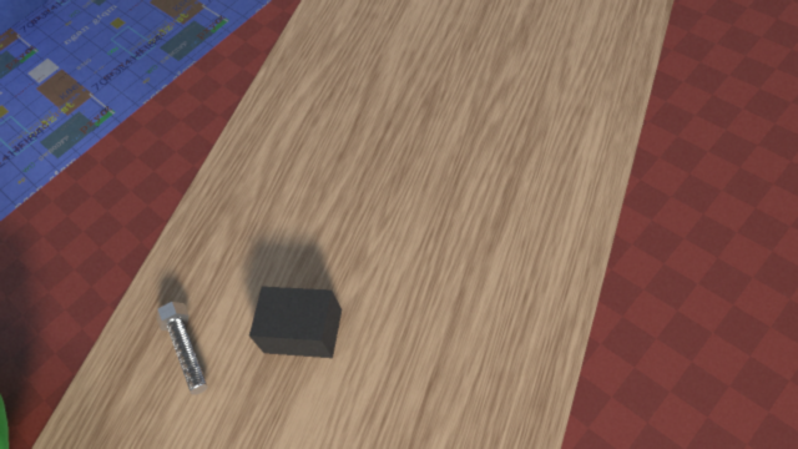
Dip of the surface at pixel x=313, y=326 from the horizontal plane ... 0 degrees
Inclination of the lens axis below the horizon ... 57 degrees
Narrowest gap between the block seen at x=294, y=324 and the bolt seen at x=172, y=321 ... 1.0 inches
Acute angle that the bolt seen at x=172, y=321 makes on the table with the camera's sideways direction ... 63 degrees
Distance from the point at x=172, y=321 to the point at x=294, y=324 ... 2.5 inches
